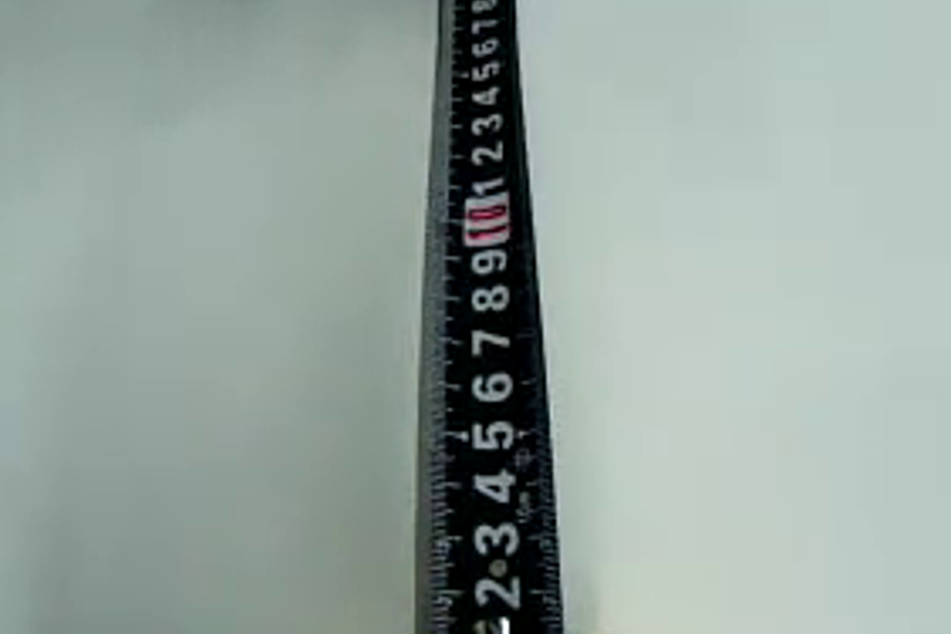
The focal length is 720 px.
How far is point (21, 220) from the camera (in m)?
0.178
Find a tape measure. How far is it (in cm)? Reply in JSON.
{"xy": [494, 595], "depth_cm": 11.4}
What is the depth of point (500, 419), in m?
0.129
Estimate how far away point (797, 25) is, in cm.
21.0
